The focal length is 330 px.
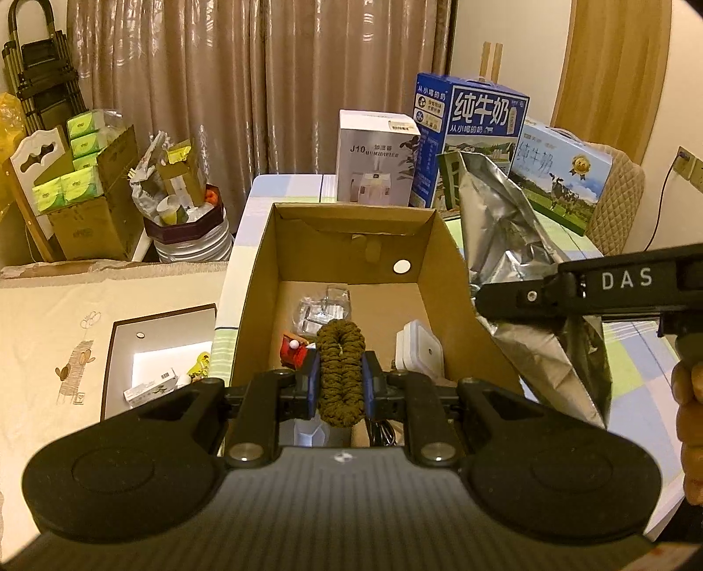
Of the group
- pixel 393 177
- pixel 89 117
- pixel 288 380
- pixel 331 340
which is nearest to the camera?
pixel 288 380

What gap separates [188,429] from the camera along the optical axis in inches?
2.47

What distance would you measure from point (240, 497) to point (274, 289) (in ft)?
1.27

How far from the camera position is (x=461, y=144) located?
520 millimetres

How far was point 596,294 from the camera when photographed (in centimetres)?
9.4

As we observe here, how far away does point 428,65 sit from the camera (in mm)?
1228

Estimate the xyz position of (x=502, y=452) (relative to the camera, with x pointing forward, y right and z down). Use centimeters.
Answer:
(5.4, 3.2, 3.6)

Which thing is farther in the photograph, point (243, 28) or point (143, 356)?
point (243, 28)

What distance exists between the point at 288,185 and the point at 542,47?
2.721 ft

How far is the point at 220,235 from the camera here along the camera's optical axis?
110.9cm

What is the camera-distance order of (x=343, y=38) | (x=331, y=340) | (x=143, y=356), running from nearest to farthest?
(x=331, y=340)
(x=143, y=356)
(x=343, y=38)

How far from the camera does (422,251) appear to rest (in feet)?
1.47

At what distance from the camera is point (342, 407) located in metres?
0.13

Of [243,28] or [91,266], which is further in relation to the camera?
[243,28]

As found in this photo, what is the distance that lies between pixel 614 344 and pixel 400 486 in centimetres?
57.4

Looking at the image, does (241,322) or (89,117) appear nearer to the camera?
(241,322)

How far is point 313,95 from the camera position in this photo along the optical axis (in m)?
1.34

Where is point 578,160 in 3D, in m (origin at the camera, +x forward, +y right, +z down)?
(0.570, 0.538, -0.269)

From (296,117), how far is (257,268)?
135.1 cm

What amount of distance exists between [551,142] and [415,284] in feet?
1.68

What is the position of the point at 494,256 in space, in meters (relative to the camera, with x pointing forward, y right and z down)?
(0.168, 0.083, -0.012)

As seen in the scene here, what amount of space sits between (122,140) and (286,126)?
30.36 inches

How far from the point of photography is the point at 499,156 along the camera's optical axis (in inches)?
22.71
